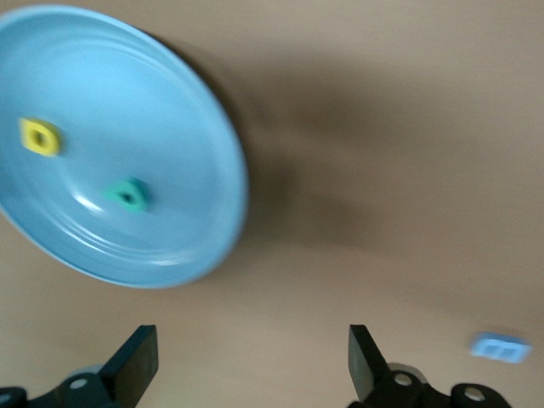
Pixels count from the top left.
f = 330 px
Given the blue plate seen at (195, 144) and the surface at (147, 225), return the one closer to the camera.
the blue plate seen at (195, 144)
Given the surface at (406, 217) and the surface at (20, 346), return the one closer to the camera.
the surface at (406, 217)
Given the surface at (376, 54) and the surface at (343, 220), return the one closer to the camera.
the surface at (376, 54)
How far away from the viewer does the surface at (96, 59) sit, in cm?
approximately 20.5 centimeters
Give the depth of the surface at (163, 155) relative to the camera. Answer in cm.
approximately 23.2 centimeters
need distance the blue plate seen at (195, 144) to the surface at (20, 346)
Answer in cm.
approximately 35.0 centimeters
